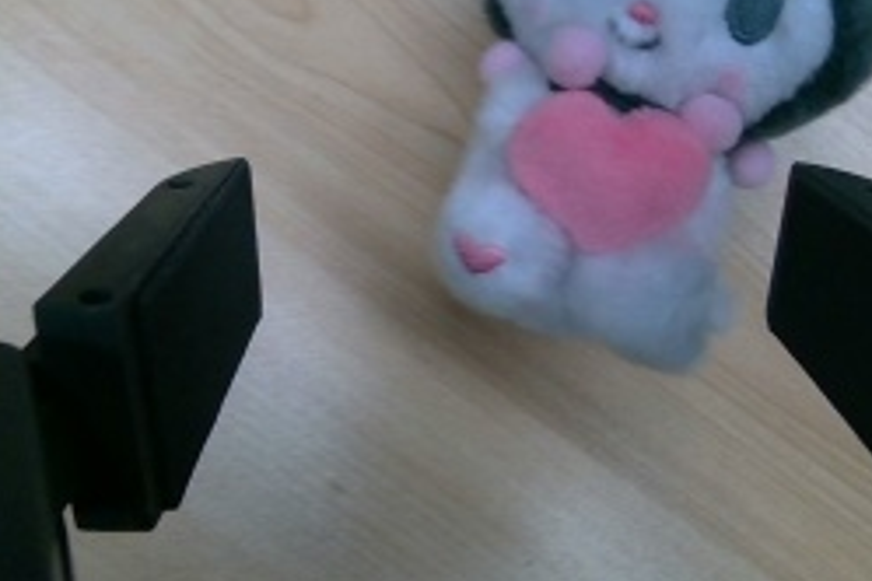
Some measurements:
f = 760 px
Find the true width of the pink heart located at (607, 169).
About 1.1 inches across.
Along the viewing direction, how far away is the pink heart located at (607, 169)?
Estimated at 4.7 inches.
